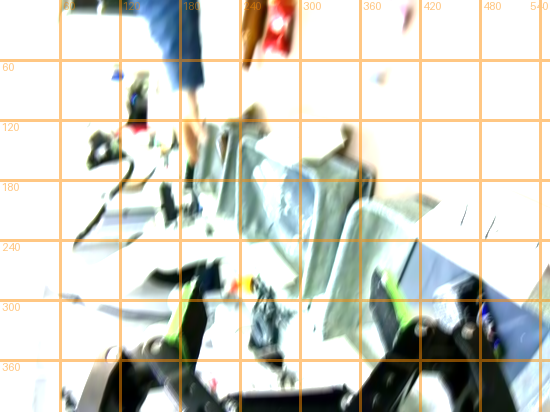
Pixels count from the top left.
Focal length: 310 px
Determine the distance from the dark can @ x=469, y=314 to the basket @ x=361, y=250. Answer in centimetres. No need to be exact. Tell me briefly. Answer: Close to 14 cm.
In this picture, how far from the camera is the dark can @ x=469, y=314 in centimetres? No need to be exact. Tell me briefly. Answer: 27 cm, roughly.
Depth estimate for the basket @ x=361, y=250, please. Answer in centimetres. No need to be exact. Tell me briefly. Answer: 35 cm, roughly.
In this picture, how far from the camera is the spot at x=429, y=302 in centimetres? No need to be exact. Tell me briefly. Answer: Somewhere near 33 cm.
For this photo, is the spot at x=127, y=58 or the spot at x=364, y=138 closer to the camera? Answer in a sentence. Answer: Pretty sure it's the spot at x=364, y=138.
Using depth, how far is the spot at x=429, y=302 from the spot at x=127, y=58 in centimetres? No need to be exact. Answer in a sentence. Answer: The distance is about 501 cm.
